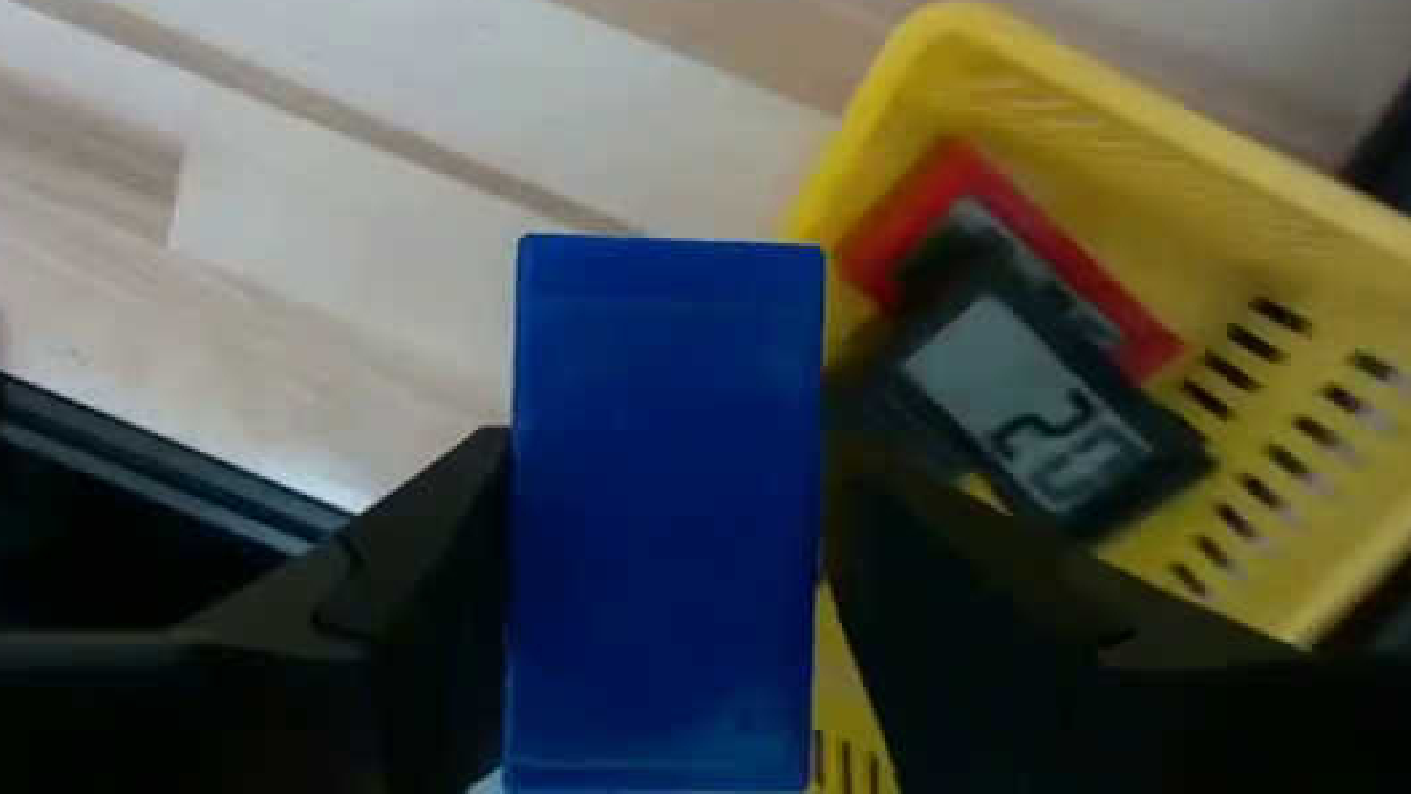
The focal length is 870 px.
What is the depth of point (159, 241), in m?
0.212
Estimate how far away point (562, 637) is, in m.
0.092
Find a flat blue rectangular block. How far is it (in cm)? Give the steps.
Position in the image: (664, 498)
Edge pixels: (511, 513), (819, 522)
Size in pixels = sqrt((819 - 511)^2 + (522 - 513)^2) = 308 px
True size ≈ 3.3 cm
Depth = focal length * true size / size in pixels = 870 * 3.3 / 308 = 9.3 cm
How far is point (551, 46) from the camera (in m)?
0.184
